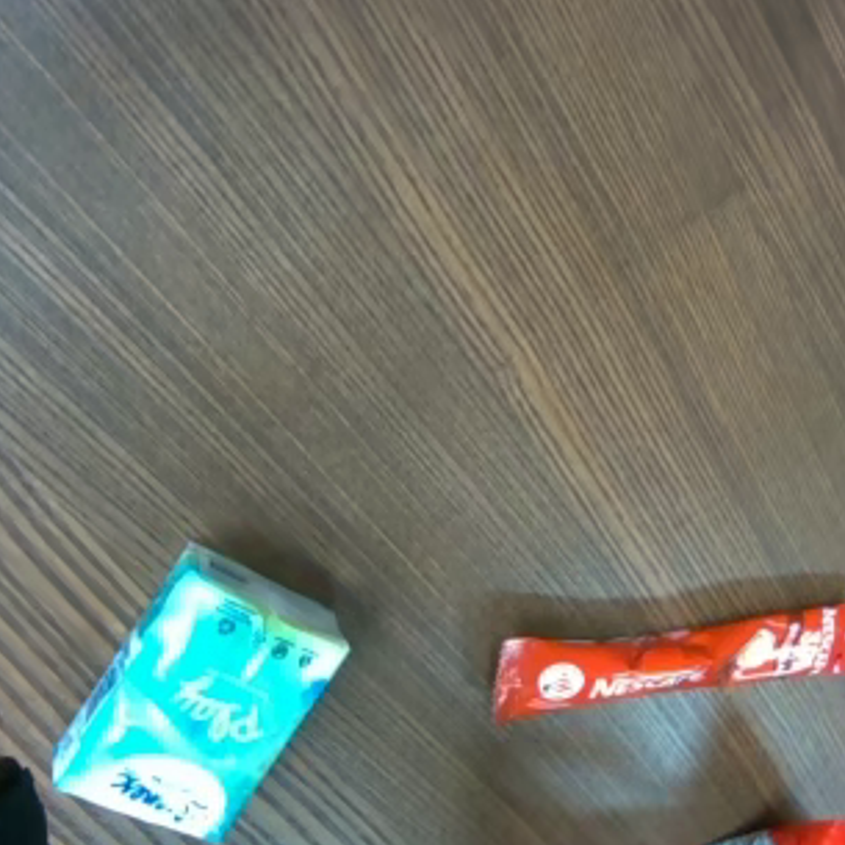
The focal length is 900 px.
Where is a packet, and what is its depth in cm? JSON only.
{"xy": [234, 649], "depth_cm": 24.4}
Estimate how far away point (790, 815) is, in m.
0.384
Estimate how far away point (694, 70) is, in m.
0.266
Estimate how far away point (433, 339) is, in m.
0.265
